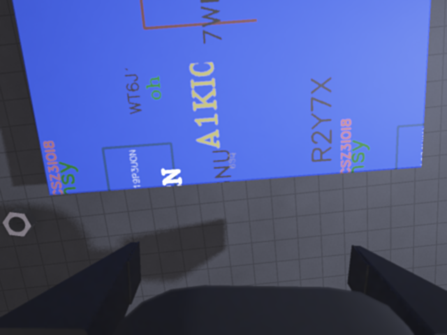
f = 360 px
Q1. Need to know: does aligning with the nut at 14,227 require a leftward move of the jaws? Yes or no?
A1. yes

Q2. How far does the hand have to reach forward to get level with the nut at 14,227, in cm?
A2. Roughly 5.2 cm.

